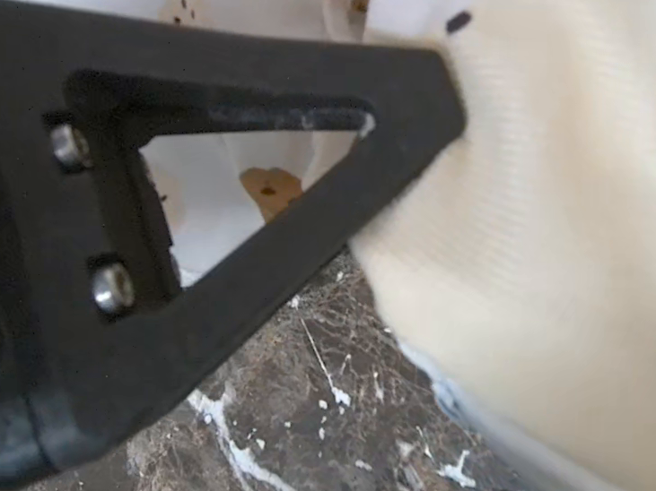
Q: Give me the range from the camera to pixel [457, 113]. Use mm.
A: Approx. 103 millimetres.
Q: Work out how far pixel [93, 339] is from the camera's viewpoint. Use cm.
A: Approx. 8.6 centimetres.
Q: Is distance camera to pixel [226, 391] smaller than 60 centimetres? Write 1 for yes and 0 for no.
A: 1
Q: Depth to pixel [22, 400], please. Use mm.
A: Approx. 83 millimetres.
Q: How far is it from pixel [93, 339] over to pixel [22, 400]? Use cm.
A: Approx. 1.1 centimetres.
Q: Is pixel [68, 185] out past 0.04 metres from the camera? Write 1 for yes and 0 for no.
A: 1
